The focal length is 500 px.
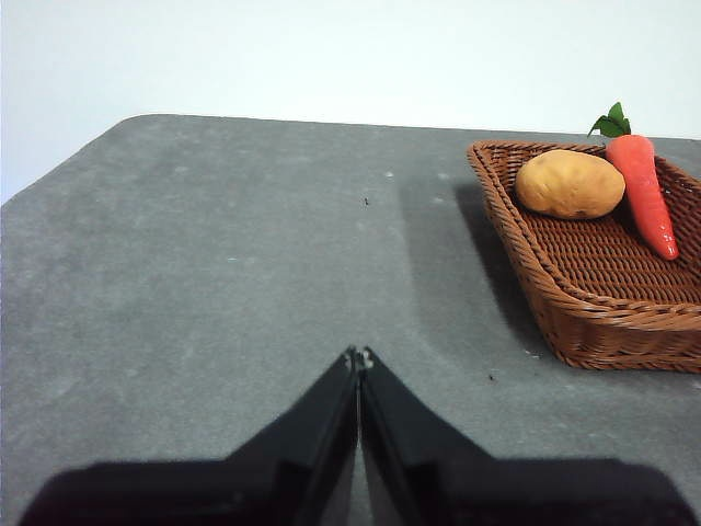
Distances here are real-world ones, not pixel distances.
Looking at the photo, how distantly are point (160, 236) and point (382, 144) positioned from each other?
0.347 meters

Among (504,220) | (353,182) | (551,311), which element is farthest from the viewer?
(353,182)

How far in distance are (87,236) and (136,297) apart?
109 mm

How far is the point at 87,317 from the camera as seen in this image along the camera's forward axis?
0.327m

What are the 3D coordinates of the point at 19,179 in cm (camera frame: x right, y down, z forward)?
(-51.5, -12.8, 75.8)

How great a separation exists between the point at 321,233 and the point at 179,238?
120 mm

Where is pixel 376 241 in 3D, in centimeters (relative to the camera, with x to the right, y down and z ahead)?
(1.6, -1.9, 43.7)

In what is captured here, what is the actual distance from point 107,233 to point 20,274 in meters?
0.075

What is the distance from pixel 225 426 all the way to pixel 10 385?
12.4 centimetres

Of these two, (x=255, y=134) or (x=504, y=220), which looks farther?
(x=255, y=134)

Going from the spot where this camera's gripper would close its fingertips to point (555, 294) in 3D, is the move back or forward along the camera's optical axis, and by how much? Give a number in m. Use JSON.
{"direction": "forward", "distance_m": 0.140}

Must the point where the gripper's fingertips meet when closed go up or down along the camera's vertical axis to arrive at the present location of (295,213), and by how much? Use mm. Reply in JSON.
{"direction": "up", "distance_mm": 75}

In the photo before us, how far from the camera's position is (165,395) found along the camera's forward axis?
275 mm

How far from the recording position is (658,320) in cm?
25.7

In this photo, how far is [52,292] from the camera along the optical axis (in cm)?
34.7

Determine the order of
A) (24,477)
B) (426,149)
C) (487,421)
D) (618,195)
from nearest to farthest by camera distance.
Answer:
1. (24,477)
2. (487,421)
3. (618,195)
4. (426,149)

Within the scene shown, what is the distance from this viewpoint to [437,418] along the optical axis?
3.64 inches

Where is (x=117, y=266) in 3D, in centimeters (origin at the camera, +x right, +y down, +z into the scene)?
(-18.2, 0.2, 37.9)

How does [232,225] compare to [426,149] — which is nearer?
[232,225]

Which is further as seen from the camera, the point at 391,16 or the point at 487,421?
the point at 391,16

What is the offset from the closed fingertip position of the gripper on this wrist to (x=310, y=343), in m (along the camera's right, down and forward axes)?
(-0.031, 0.024, 0.185)

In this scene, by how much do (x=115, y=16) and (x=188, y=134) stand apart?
0.183 m

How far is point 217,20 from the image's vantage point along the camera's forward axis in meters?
0.672

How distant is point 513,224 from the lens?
13.47 inches

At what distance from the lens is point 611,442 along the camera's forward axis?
266 mm

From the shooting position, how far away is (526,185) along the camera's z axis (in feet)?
1.492

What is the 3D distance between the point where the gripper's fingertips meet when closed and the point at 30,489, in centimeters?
18.9
